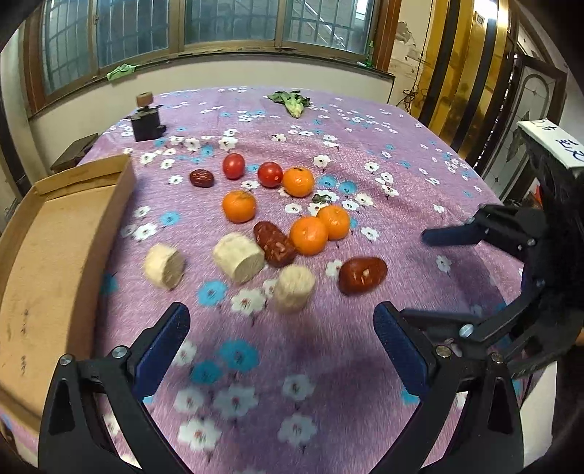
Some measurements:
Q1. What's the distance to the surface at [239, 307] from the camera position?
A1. about 162 mm

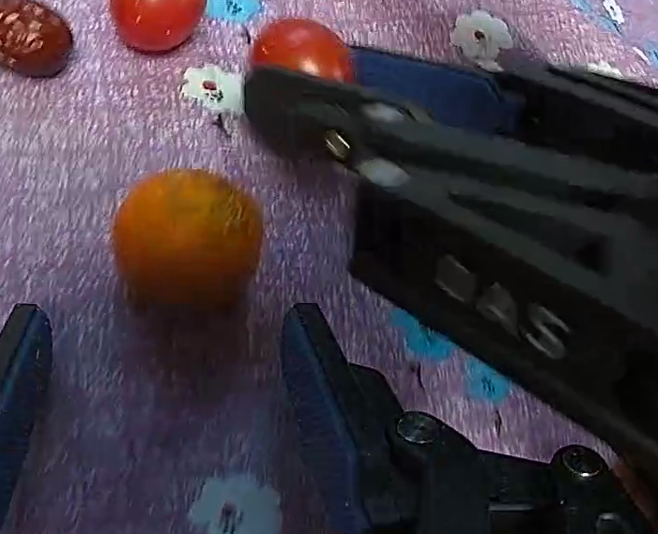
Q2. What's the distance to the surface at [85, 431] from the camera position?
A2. about 115 mm

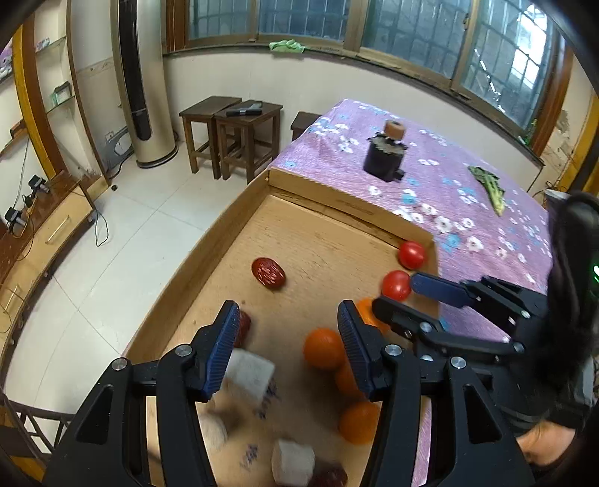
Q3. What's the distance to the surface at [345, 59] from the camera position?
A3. about 922 mm

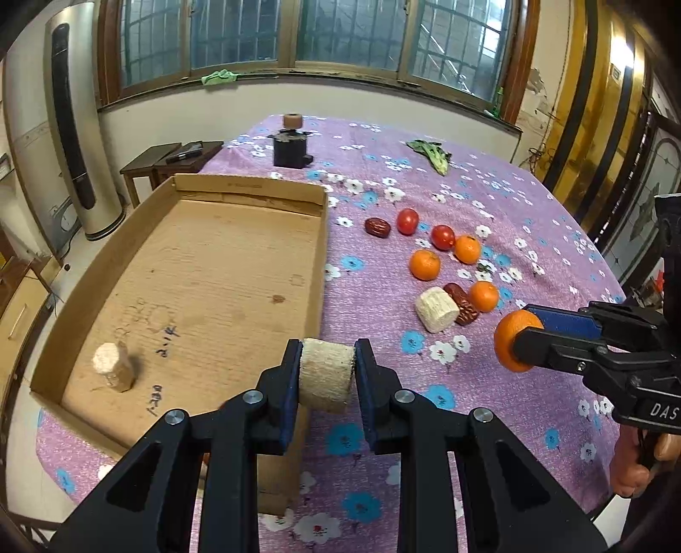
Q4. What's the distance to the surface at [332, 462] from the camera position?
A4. about 138 mm

